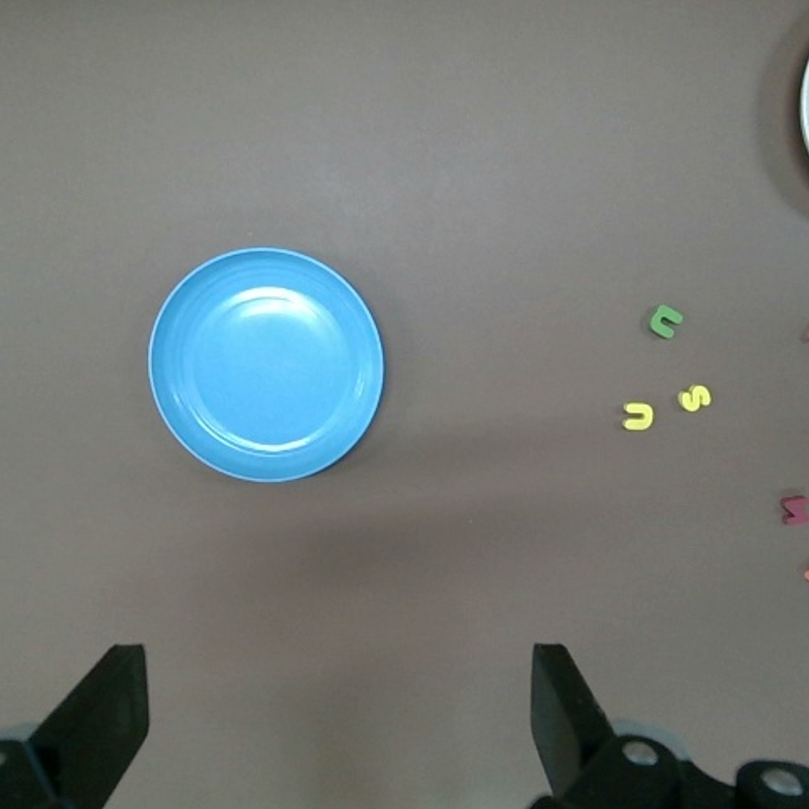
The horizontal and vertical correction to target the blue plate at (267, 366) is nine centimetres left and seven centimetres up.
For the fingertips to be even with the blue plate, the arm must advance forty-one centimetres.
